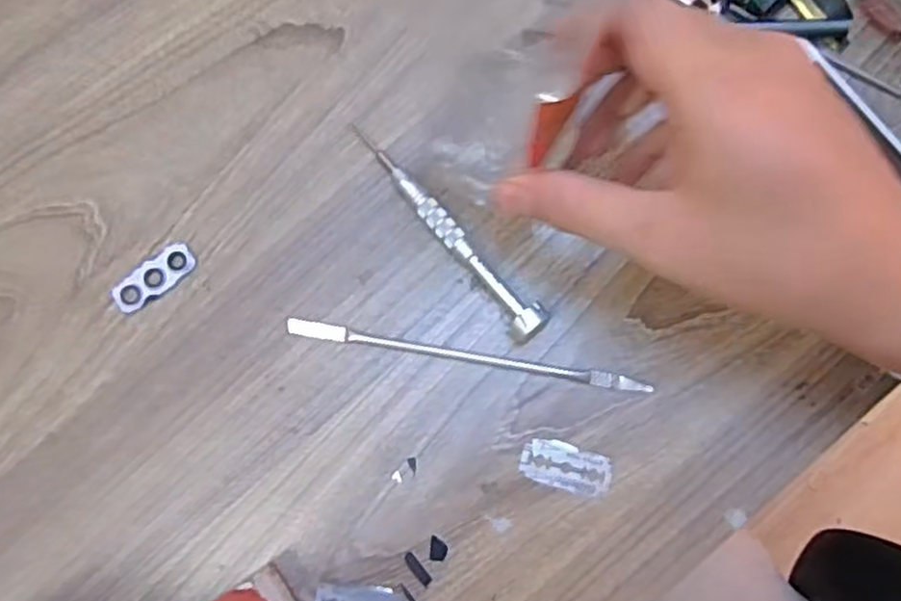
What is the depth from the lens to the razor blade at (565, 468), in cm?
34.5
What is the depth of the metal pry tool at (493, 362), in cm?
34.9
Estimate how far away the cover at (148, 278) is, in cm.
35.4
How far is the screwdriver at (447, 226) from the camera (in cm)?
34.7
